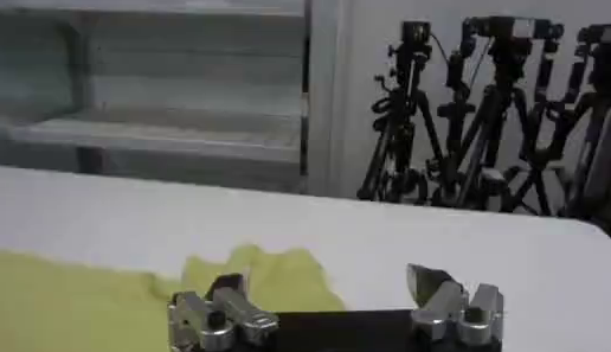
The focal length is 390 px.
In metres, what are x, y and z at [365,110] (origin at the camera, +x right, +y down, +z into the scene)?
(0.225, -0.242, 1.473)

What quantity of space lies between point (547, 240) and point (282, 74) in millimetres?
1050

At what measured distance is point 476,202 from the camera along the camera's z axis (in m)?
1.124

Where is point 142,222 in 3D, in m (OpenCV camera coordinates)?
(-0.205, 0.059, 0.502)

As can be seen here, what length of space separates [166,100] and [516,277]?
1.351 meters

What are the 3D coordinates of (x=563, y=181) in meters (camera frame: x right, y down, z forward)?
(0.800, 0.018, 1.174)

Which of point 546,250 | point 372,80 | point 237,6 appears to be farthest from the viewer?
point 372,80

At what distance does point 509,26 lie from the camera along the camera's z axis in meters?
1.002

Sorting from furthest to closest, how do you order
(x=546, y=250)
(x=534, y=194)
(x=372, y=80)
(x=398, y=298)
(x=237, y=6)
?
(x=372, y=80), (x=534, y=194), (x=237, y=6), (x=546, y=250), (x=398, y=298)

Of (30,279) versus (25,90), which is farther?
(25,90)

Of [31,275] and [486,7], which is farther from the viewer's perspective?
[486,7]

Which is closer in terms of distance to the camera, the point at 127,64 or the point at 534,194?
the point at 534,194

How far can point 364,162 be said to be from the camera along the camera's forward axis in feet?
5.041

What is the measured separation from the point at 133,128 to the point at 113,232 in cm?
82.8

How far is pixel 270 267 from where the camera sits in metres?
0.394

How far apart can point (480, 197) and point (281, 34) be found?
81.5 centimetres

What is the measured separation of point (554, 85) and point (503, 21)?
0.514 metres

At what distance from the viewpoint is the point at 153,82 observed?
1458mm

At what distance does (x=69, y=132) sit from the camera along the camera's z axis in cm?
116.9

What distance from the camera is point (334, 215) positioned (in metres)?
0.530

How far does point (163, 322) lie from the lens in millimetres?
325

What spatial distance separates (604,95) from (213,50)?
1192mm

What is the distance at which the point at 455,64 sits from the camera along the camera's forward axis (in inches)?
40.48
